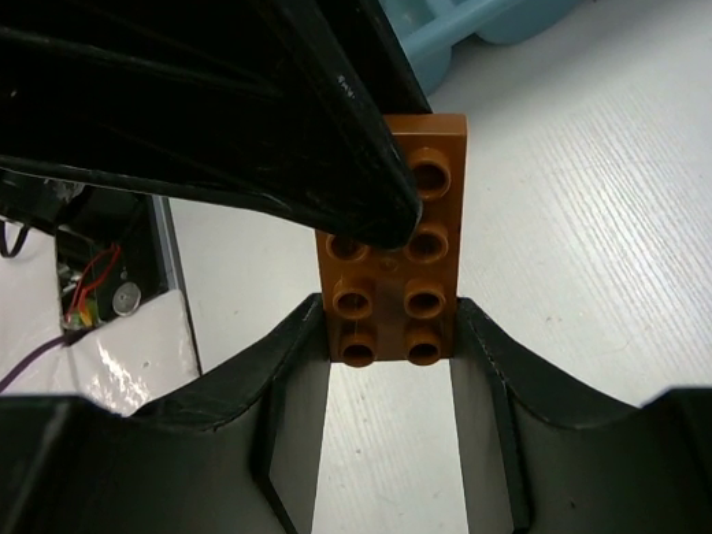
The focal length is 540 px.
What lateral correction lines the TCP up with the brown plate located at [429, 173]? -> 0.8 cm right
